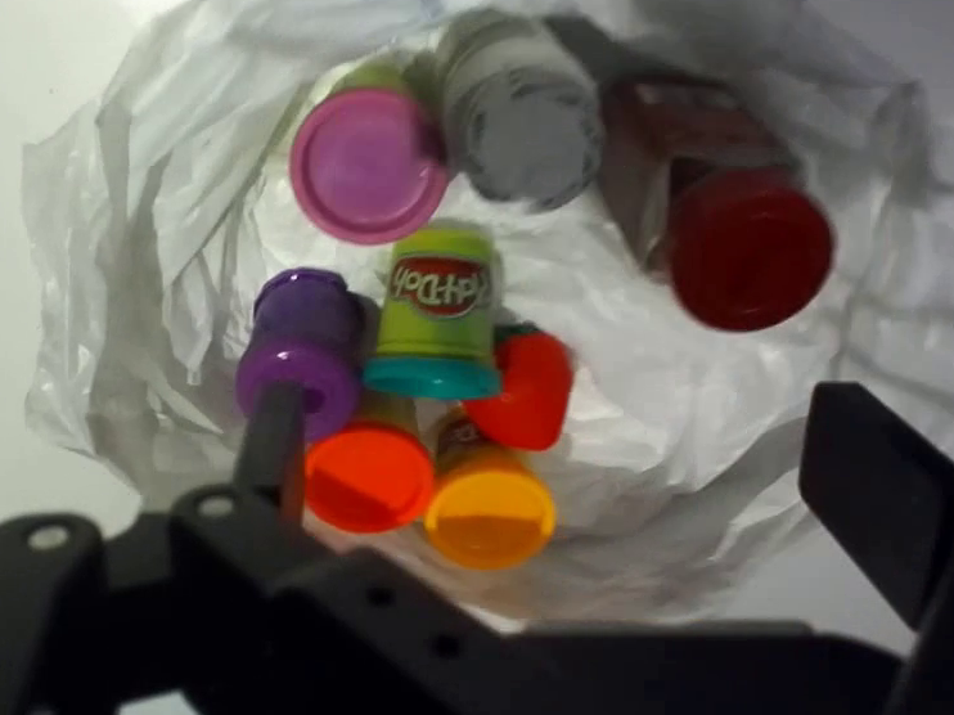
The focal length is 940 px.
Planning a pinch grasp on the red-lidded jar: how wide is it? Approximately 0.051 metres.
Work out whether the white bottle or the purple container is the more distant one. The purple container, I'd say.
